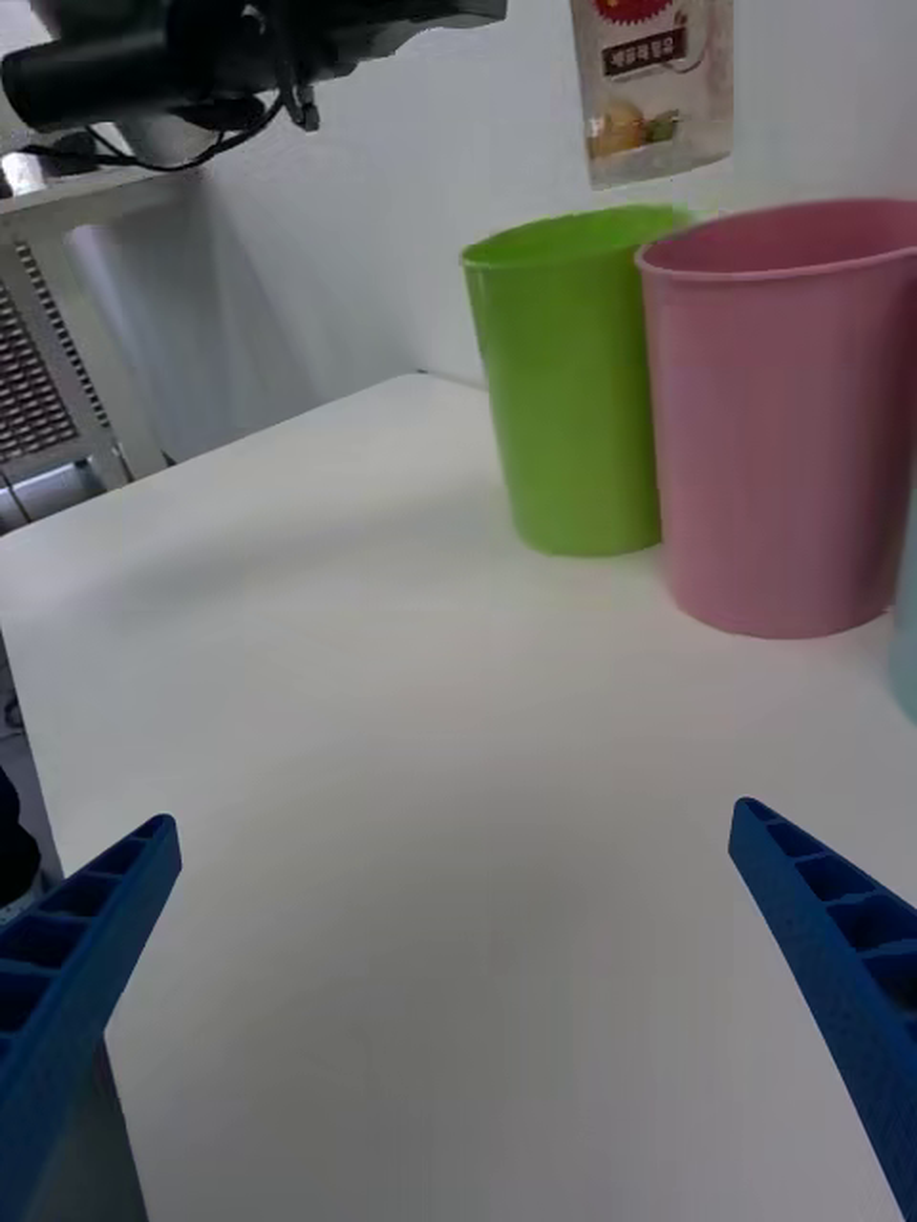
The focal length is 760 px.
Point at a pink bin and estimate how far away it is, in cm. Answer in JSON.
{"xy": [791, 421], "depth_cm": 37.1}
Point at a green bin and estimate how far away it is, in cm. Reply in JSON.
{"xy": [570, 382], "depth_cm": 48.9}
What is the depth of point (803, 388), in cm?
36.0
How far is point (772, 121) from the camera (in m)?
0.49
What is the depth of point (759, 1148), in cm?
25.2
